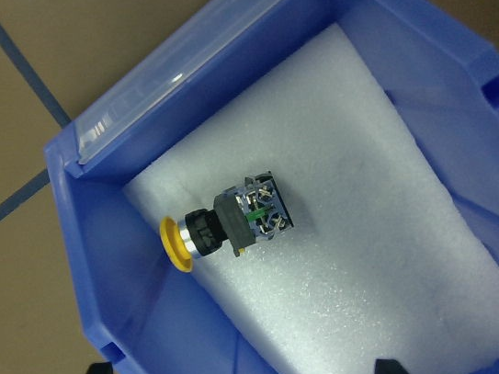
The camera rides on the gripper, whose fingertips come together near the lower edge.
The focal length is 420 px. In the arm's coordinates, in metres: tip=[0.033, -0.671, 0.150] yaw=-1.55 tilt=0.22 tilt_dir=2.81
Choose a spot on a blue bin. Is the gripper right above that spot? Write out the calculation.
Blue bin: pixel (153, 322)
Where the gripper would land: (240, 251)
Offset right in the picture ≈ -0.044 m
Offset up in the picture ≈ -0.013 m
Picture right, in the arm's axes = (cos(yaw), sin(yaw)) = (cos(-1.55), sin(-1.55)) = (0.021, -1.000)
Picture up, in the arm's axes = (-sin(yaw), cos(yaw)) = (1.000, 0.021)
Move = offset right × picture right + offset up × picture up = -0.044 × (0.021, -1.000) + (-0.013) × (1.000, 0.021) = (-0.014, 0.044) m
Goal = tip + move = (0.033, -0.671) + (-0.014, 0.044) = (0.019, -0.627) m
Distance to move = √((-0.014)² + 0.044²) = 0.046 m
Lined up (within 0.02 m)? 0.046 ≥ 0.02, so no
